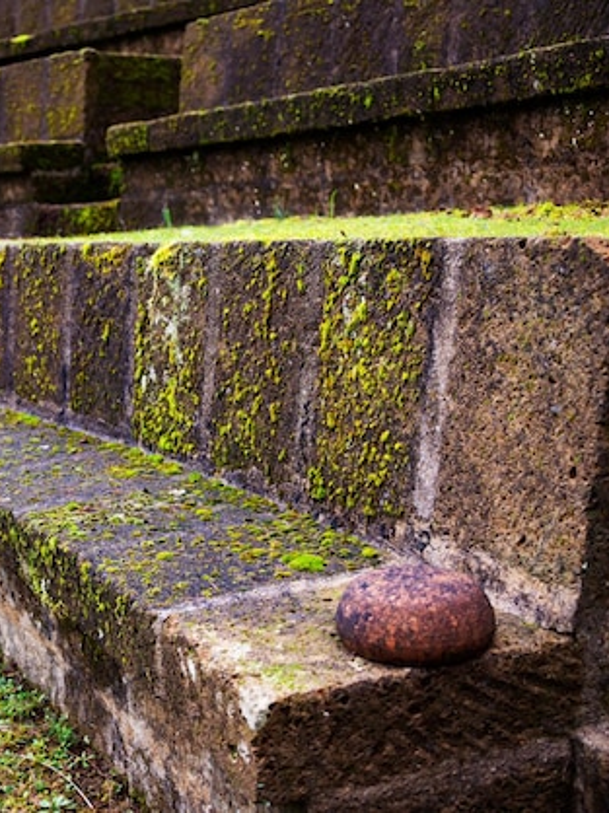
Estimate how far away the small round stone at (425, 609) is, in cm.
141.9
